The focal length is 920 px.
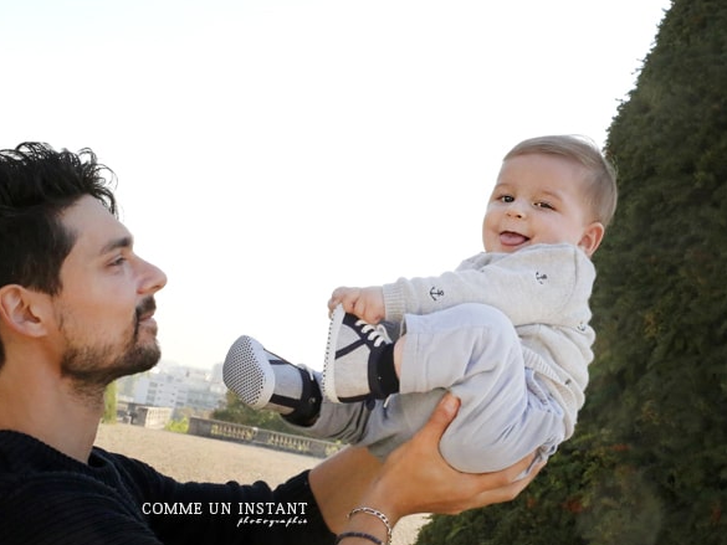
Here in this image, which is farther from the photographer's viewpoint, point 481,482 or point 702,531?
point 702,531

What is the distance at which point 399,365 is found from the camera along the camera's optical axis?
2264 mm

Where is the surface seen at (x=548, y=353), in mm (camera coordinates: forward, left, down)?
(2580, -522, 228)

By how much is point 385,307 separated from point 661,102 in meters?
1.76

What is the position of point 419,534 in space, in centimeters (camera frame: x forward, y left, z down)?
(410, -25, 118)

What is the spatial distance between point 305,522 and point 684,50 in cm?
235

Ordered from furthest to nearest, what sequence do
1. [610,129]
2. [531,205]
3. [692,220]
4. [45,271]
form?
1. [610,129]
2. [692,220]
3. [531,205]
4. [45,271]

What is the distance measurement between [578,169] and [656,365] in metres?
0.83

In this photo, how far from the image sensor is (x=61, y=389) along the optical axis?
2147 mm

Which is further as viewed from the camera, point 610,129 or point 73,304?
point 610,129

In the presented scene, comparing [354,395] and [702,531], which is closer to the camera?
[354,395]

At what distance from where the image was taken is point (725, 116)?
129 inches

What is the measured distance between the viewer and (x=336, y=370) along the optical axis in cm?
230

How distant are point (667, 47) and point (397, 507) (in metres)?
2.49

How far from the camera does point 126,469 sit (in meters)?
2.56

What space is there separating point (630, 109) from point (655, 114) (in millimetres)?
222

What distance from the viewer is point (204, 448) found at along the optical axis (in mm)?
20093

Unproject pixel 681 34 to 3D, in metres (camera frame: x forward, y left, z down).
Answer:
(3.73, -1.29, -0.97)

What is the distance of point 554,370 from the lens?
2518 millimetres

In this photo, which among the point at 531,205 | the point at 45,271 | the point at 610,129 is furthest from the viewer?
the point at 610,129

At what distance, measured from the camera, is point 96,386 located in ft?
7.24

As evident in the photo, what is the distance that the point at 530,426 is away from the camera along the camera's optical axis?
2279 mm

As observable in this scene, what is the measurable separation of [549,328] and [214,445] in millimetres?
20116
